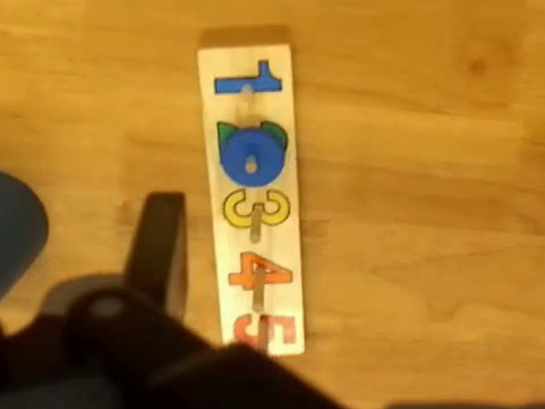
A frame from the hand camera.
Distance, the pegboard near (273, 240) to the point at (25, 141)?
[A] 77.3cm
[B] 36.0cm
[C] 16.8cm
[C] 16.8cm
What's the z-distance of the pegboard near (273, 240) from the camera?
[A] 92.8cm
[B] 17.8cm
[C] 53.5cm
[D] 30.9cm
[C] 53.5cm
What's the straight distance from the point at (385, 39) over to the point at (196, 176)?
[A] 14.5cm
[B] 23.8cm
[A] 14.5cm
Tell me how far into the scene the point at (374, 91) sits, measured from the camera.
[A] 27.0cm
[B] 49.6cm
[B] 49.6cm
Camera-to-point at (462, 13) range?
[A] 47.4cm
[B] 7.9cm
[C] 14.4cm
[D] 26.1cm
[A] 47.4cm
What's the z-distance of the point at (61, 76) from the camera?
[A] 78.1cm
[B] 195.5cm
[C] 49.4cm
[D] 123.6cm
[C] 49.4cm
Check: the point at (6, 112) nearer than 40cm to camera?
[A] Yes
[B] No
[B] No
